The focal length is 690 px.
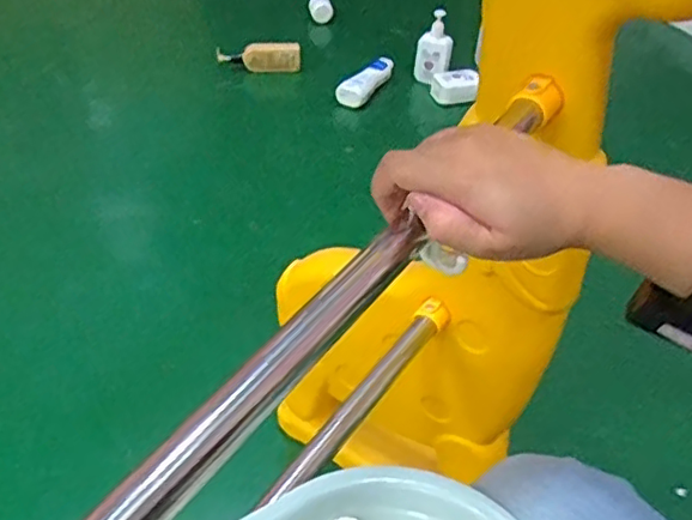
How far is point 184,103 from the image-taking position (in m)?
2.004

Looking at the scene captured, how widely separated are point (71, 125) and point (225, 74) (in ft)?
1.620

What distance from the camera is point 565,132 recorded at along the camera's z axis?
21.56 inches

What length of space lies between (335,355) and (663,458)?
52.1 cm

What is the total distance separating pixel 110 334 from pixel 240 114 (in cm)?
87.8

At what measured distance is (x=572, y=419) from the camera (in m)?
1.064

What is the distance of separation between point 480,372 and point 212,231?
813mm

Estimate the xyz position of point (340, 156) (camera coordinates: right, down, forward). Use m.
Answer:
(-0.014, -0.267, 1.791)

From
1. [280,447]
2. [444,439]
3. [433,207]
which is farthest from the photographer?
[280,447]

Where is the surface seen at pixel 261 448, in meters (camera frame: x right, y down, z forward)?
(-0.128, 0.285, 1.049)

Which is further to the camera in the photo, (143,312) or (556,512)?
(143,312)

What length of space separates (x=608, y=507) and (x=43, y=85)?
84.11 inches

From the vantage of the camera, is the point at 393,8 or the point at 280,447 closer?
the point at 280,447

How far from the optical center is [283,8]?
2231 mm

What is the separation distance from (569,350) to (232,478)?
0.535m

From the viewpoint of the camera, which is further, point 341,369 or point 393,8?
point 393,8

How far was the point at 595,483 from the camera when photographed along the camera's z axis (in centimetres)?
43.8

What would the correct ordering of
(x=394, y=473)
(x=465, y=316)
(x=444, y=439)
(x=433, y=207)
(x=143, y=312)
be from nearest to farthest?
(x=433, y=207) → (x=394, y=473) → (x=465, y=316) → (x=444, y=439) → (x=143, y=312)

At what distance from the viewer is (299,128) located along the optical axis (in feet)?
6.045

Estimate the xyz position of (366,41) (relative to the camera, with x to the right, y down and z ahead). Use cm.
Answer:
(6.5, -67.3, 213.7)

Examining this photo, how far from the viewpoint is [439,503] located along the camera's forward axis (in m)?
0.427

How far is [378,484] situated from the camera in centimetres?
43.0

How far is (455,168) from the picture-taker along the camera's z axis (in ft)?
1.218
